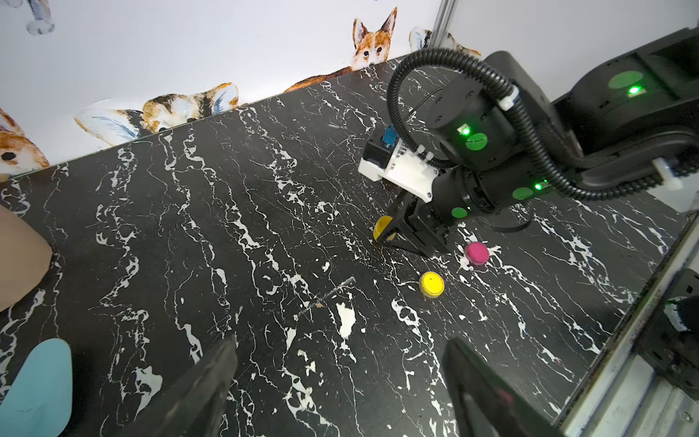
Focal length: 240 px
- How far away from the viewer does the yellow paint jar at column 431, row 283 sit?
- 35.1 cm.
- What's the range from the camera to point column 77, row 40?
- 38.1 cm.
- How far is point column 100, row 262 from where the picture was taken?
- 34.4 cm.
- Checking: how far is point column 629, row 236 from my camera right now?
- 43.4 cm.
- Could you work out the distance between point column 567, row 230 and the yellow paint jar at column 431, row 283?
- 28.9 cm.
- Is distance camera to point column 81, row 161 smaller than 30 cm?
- Nope.
